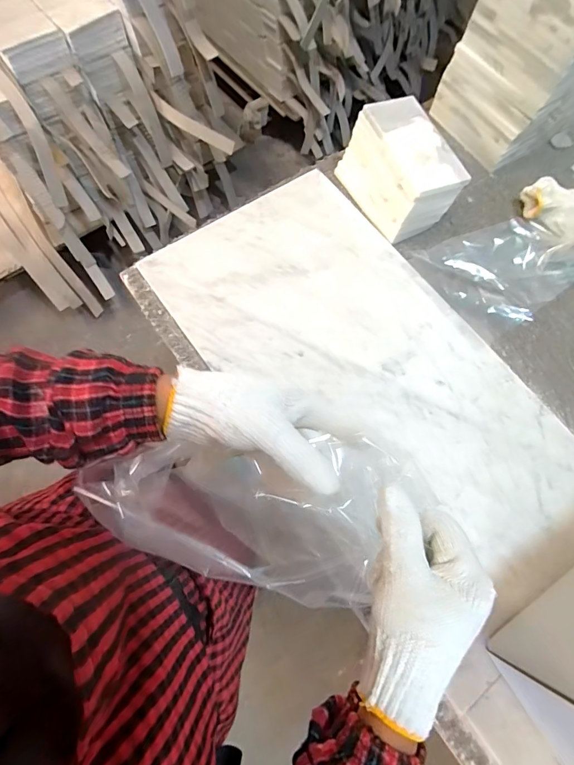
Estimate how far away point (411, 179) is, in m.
0.479
